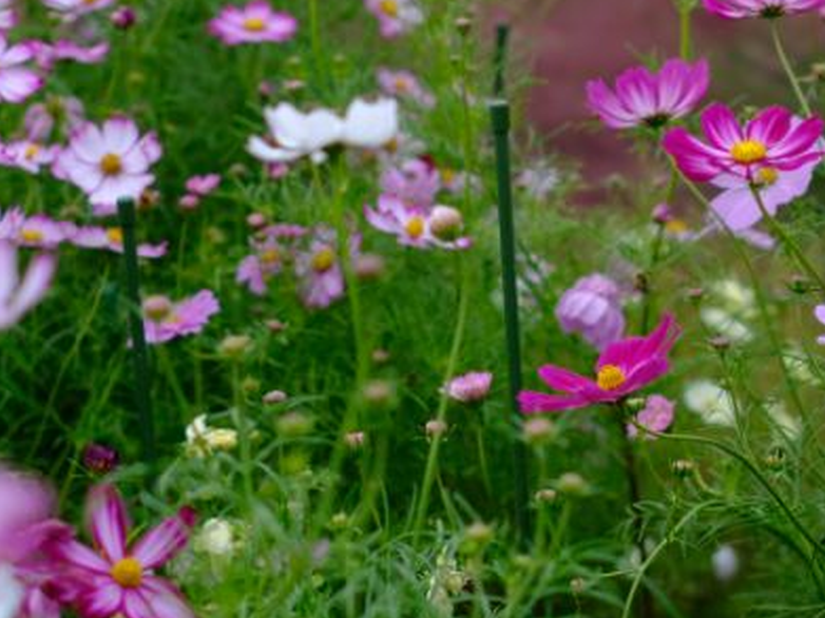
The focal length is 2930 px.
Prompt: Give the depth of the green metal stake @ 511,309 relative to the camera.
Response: 1.31 m

